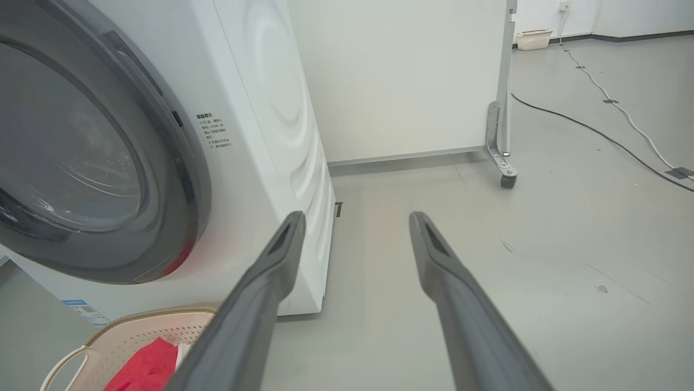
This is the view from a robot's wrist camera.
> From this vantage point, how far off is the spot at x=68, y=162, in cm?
About 40.6 centimeters from the camera.
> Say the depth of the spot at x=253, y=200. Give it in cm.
Maybe 38.4 centimeters.
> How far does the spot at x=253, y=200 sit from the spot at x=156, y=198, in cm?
Somewhere around 12.7 centimeters.
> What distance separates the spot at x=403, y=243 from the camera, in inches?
27.9 inches or so.
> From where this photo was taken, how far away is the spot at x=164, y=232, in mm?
The camera is 380 millimeters from the spot at x=164, y=232.
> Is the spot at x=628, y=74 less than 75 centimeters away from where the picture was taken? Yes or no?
No.
